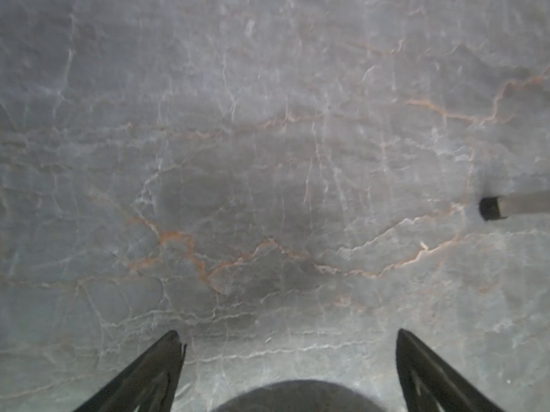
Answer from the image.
Q1. Is the point at (287, 34) farther from the camera than the point at (106, 175), or is it the other way around? Tell me briefly.
A1. The point at (287, 34), by depth.

Q2. In this picture, how far from the camera is the point at (415, 195)? Tell me briefly.
A2. Close to 15cm.

Q3. For the log: distance between the point at (106, 175) and the point at (124, 135)? Tell me briefly.
A3. Close to 2cm.

Q4. Distance from the point at (287, 34) to the point at (387, 282)? Tell me briefly.
A4. About 15cm.

Q5. Depth comparison between the point at (94, 185) and the point at (387, 282): which is farther? Tell me briefly.
A5. That would be the point at (387, 282).

